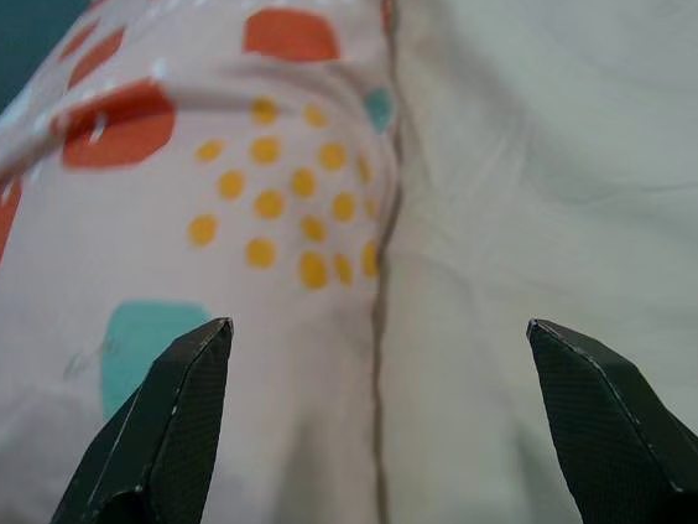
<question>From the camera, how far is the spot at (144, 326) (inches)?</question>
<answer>7.0 inches</answer>
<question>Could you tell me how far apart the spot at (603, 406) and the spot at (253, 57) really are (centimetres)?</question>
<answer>21.7 centimetres</answer>
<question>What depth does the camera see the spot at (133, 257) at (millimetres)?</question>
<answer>190 millimetres</answer>
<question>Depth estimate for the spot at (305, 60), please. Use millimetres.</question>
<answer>254 millimetres</answer>
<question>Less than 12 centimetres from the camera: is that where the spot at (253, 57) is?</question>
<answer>no</answer>
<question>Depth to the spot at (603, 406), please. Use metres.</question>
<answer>0.083 metres</answer>
